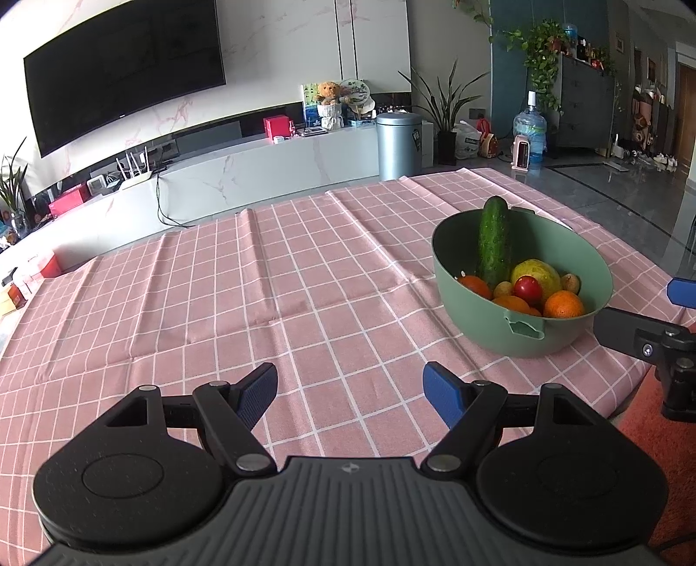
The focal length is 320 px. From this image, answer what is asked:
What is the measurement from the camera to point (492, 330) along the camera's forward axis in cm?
24.6

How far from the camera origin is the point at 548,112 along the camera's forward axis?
6.816 feet

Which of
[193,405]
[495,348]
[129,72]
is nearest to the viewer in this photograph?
[193,405]

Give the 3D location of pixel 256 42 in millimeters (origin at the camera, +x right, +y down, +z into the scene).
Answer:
(-523, -1394, 1376)

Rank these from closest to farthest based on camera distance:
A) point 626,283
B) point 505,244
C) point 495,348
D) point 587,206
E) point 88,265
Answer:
point 495,348
point 505,244
point 626,283
point 88,265
point 587,206

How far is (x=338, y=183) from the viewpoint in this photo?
5.953ft

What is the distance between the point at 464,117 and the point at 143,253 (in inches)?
94.95

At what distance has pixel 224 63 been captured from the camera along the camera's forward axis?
1.384 m

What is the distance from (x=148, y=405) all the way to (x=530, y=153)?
2.684 meters

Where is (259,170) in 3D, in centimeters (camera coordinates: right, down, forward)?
(-48.3, -64.9, 161.4)

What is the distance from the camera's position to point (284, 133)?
166.3cm

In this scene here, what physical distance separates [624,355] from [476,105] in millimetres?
2490

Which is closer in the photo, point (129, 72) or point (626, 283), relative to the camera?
point (626, 283)

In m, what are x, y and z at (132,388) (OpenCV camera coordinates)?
(-0.233, 0.104, 0.280)

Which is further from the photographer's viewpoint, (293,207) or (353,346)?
(293,207)

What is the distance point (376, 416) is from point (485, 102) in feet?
8.770

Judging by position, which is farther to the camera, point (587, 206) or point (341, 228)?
point (587, 206)

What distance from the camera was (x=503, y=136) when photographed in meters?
2.310

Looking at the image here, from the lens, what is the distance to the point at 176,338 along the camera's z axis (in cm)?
33.7

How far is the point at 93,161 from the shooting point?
4.475 ft

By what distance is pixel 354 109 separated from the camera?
176.1cm

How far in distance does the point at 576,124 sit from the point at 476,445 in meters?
3.297

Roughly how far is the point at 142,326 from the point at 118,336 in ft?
0.133
